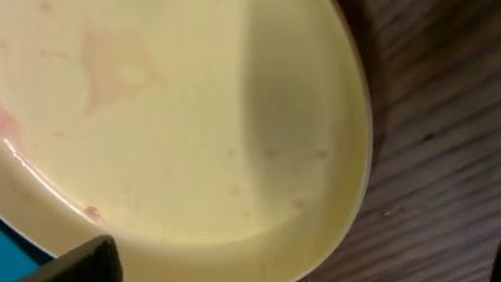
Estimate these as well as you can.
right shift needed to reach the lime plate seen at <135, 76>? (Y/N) N
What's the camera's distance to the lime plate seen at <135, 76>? That's 153mm.
